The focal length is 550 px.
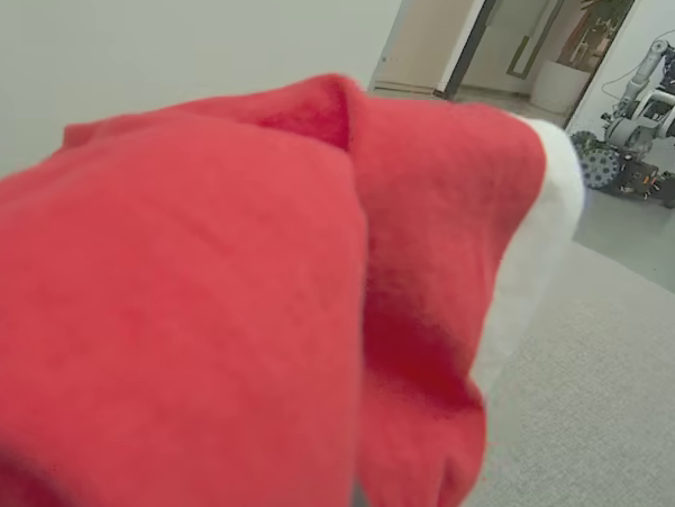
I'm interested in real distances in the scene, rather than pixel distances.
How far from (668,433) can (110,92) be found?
67.1 cm

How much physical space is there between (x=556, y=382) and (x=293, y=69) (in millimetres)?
616

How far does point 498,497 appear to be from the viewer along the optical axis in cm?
35.1

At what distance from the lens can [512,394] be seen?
456mm

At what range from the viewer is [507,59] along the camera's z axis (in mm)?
4488

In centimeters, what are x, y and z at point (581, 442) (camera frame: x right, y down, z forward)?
(16.4, 13.1, 43.6)

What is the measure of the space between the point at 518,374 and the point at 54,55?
58.7 cm

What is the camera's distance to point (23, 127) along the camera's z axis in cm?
61.1

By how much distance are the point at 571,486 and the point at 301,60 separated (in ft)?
2.346

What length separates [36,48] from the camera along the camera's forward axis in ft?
1.886

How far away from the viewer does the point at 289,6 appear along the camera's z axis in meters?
0.826

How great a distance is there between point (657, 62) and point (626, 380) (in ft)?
10.597

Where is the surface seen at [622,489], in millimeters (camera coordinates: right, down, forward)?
(178, 151, 409)

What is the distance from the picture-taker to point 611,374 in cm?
54.5

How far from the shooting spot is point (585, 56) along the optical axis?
4.473 meters

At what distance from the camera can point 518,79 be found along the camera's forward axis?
474.1 centimetres

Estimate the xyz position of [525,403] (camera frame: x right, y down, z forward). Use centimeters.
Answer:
(13.3, 10.9, 45.2)
